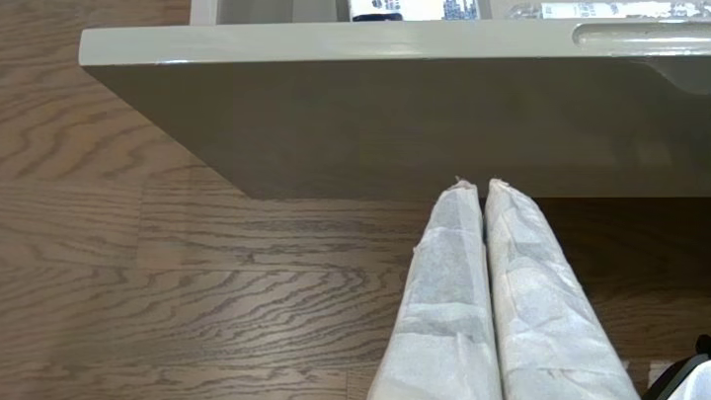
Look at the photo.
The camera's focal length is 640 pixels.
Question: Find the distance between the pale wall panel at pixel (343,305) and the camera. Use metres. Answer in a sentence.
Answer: I don't see any pale wall panel in this image.

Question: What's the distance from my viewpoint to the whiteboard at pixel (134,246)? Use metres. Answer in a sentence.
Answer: I can't answer that: there isn't a whiteboard in the photo.

